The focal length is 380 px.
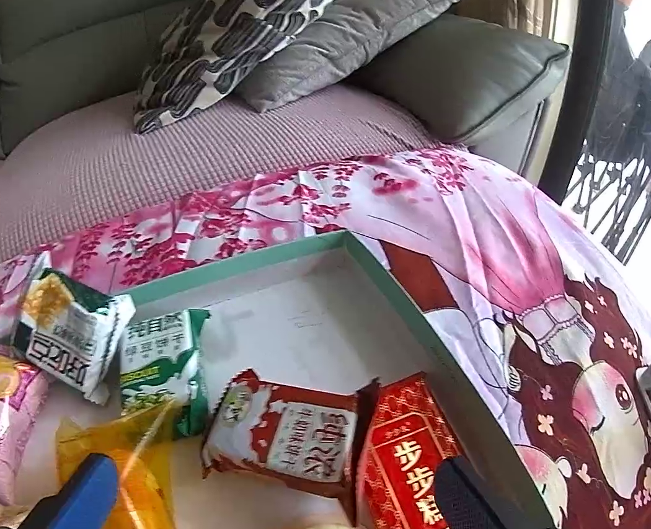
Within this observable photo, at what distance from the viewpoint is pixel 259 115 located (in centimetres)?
47.8

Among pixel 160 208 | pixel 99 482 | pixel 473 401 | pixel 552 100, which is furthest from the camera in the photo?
pixel 552 100

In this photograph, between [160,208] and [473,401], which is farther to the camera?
[160,208]

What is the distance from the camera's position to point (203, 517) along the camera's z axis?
0.139m

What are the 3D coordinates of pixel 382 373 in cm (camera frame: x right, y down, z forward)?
(3.3, 5.9, 20.4)

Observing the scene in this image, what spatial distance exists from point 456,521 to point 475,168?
0.404 m

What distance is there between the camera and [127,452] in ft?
0.414

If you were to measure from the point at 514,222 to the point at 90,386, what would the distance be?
36.6cm

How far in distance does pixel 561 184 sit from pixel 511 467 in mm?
1037

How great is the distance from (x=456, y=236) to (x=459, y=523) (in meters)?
0.257

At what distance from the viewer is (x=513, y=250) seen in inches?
11.95

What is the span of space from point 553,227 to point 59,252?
472mm

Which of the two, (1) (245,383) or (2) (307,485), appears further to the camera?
(1) (245,383)

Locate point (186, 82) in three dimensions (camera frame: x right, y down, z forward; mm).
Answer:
(-171, -252, 448)

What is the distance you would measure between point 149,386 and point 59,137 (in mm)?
596

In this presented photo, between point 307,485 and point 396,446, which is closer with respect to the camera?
point 307,485

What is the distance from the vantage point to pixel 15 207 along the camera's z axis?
35.9 cm

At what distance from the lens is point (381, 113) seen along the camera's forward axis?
522 millimetres

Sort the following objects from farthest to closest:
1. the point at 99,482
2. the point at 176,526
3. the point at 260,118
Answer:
the point at 260,118
the point at 176,526
the point at 99,482

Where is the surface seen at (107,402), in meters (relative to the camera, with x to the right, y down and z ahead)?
(-0.123, 0.074, 0.180)

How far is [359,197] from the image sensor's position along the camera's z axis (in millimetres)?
350

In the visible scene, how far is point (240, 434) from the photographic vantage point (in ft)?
0.481

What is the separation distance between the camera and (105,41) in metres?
0.669
